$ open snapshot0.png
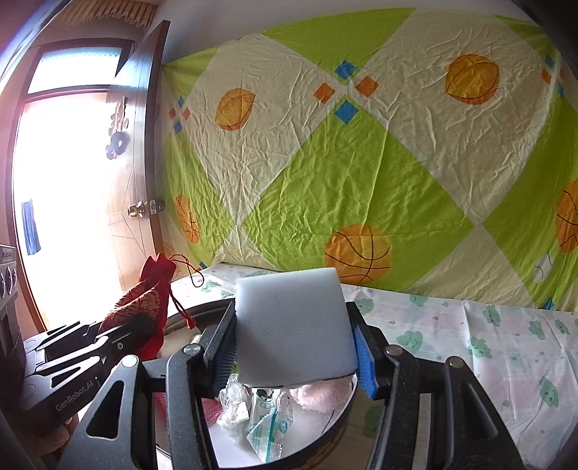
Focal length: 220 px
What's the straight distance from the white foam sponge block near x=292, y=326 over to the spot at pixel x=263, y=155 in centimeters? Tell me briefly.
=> approx 46.2 centimetres
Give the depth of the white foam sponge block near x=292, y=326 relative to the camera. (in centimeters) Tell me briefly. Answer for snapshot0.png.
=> Looks like 9.7 centimetres.
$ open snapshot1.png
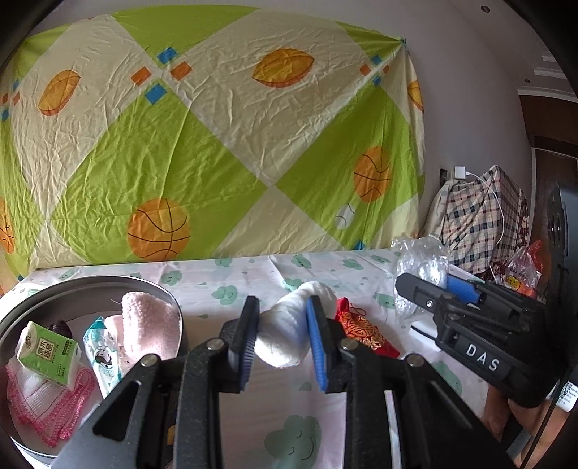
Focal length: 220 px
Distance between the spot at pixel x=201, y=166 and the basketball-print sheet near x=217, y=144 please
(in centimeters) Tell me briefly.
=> About 5.5 centimetres, straight-line.
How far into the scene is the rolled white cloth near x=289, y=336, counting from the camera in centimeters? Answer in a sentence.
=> The rolled white cloth near x=289, y=336 sits about 10.9 centimetres away.
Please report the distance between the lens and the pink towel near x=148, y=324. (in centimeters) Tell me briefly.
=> Estimated at 15.9 centimetres.
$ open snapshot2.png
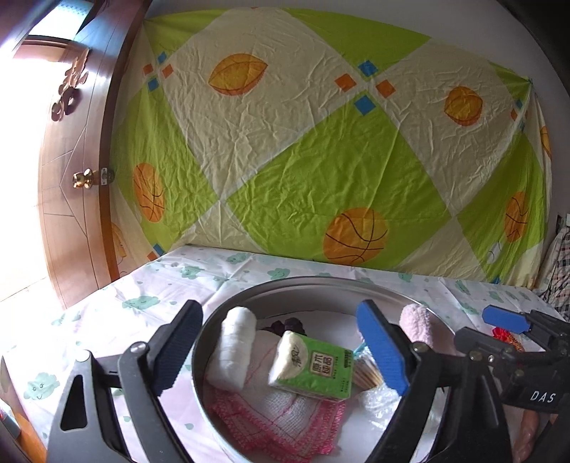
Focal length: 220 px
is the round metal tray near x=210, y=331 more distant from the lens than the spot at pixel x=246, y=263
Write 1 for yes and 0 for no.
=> 0
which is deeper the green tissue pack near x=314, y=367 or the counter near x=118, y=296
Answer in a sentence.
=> The counter sits farther back.
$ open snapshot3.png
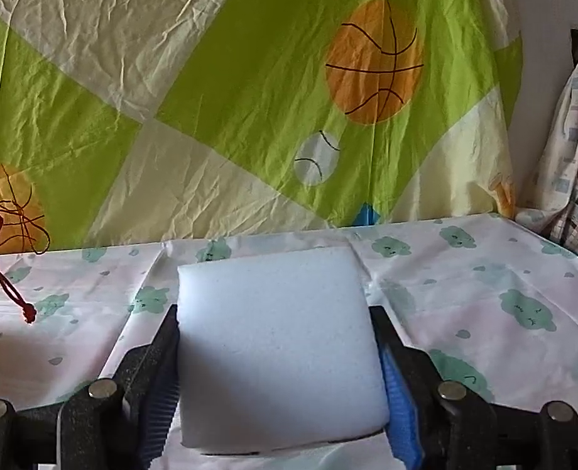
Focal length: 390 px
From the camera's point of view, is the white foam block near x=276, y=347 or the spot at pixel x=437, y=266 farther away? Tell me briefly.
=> Looks like the spot at pixel x=437, y=266.
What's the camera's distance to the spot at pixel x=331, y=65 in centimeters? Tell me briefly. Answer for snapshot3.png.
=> Depth: 44.6 centimetres.
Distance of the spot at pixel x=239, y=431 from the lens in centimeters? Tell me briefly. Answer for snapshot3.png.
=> Depth: 8.8 centimetres.
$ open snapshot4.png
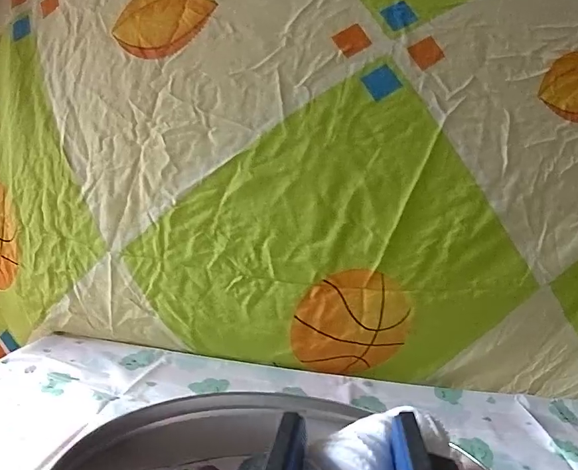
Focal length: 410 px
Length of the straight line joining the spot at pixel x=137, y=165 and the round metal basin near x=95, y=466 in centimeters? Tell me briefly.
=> roughly 36.6 centimetres
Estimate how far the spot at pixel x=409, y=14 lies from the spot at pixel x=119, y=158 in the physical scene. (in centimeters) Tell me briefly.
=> ~40.0 centimetres
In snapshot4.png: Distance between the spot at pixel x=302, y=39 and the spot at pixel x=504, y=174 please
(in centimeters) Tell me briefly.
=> About 29.4 centimetres.
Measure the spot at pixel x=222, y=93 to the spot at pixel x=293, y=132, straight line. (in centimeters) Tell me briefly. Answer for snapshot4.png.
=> Just about 10.1 centimetres.
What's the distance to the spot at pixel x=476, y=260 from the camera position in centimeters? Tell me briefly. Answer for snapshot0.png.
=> Depth: 33.2 centimetres.
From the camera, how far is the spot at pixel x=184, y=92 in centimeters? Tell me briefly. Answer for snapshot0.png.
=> Estimated at 55.3 centimetres.
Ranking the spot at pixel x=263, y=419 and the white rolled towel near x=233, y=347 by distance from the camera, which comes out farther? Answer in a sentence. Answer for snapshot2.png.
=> I think the white rolled towel near x=233, y=347.
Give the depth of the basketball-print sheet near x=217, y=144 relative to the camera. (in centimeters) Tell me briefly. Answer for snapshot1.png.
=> 39.4 centimetres, roughly.
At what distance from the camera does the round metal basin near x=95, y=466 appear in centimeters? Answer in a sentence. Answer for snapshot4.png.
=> It's about 20.2 centimetres away.
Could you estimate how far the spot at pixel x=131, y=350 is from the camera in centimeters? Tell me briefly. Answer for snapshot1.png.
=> Approximately 14.2 centimetres.
